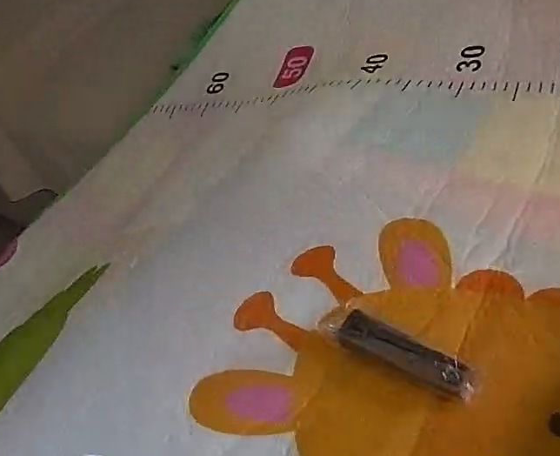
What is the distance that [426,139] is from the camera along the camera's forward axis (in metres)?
0.48

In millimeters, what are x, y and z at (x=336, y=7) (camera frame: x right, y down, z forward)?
(60, -236, 662)

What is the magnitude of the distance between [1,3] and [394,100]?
124.8 centimetres

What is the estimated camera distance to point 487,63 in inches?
20.44

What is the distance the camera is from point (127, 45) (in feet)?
3.23

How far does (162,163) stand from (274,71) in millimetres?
154

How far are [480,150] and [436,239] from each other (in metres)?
0.10

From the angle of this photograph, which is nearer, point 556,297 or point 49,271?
point 556,297

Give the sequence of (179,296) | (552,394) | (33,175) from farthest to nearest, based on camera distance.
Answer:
(33,175)
(179,296)
(552,394)

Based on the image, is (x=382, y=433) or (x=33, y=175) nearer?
(x=382, y=433)

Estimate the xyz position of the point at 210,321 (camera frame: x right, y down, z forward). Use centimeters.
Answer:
(-4.3, 5.8, 40.1)

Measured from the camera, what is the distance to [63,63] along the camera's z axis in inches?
40.10

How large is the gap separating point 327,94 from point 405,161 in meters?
0.15

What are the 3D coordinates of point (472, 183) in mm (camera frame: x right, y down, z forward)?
(132, -33, 433)

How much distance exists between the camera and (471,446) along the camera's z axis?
0.973 ft

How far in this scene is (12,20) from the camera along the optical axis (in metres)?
1.27

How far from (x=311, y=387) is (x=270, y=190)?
0.18 meters

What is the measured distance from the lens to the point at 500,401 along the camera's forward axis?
30.8 centimetres

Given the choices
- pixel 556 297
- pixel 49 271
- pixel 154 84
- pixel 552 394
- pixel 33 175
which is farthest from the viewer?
pixel 33 175

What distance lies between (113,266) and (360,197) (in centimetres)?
20.0

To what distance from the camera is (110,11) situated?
1.10 m

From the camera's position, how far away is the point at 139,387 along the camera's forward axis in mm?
382
